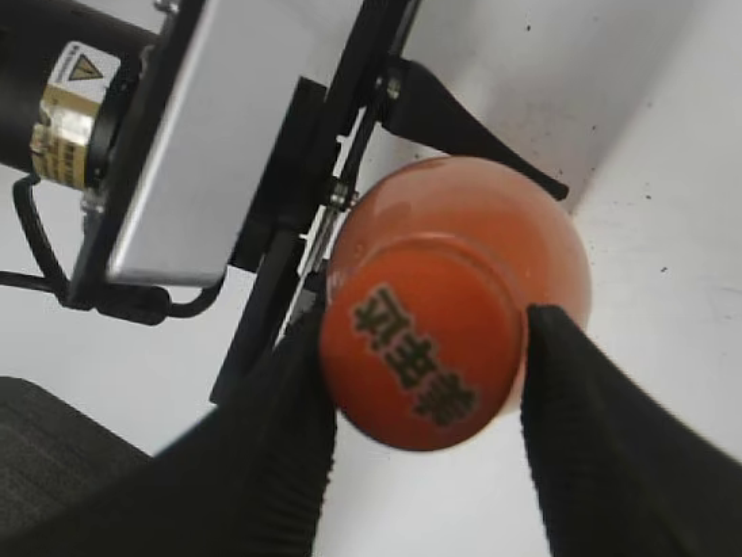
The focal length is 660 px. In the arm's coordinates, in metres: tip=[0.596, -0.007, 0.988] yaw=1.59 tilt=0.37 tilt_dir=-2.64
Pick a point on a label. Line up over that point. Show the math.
Label: pixel (83, 72)
Spot straight below the gripper: (429, 363)
Gap right in the picture ≈ -0.106 m
Gap up in the picture ≈ 0.061 m
Picture right, in the arm's axes = (cos(yaw), sin(yaw)) = (cos(1.59), sin(1.59)) = (-0.019, 1.000)
Picture up, in the arm's axes = (-sin(yaw), cos(yaw)) = (-1.000, -0.019)
Move = gap right × picture right + gap up × picture up = -0.106 × (-0.019, 1.000) + 0.061 × (-1.000, -0.019) = (-0.059, -0.107) m
Target = tip + move = (0.596, -0.007) + (-0.059, -0.107) = (0.537, -0.114) m
Length of the move = √((-0.059)² + (-0.107)²) = 0.122 m
Lined up to begin with (within 0.02 m)? 0.122 ≥ 0.02, so no
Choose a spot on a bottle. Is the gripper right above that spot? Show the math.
Bottle: pixel (443, 255)
Spot straight below the gripper: (429, 363)
Gap right in the picture ≈ 0.005 m
Gap up in the picture ≈ 0.024 m
Picture right, in the arm's axes = (cos(yaw), sin(yaw)) = (cos(1.59), sin(1.59)) = (-0.019, 1.000)
Picture up, in the arm's axes = (-sin(yaw), cos(yaw)) = (-1.000, -0.019)
Move = gap right × picture right + gap up × picture up = 0.005 × (-0.019, 1.000) + 0.024 × (-1.000, -0.019) = (-0.024, 0.005) m
Target = tip + move = (0.596, -0.007) + (-0.024, 0.005) = (0.572, -0.002) m
Length of the move = √((-0.024)² + 0.005²) = 0.025 m
Lined up (within 0.02 m)? 0.025 ≥ 0.02, so no
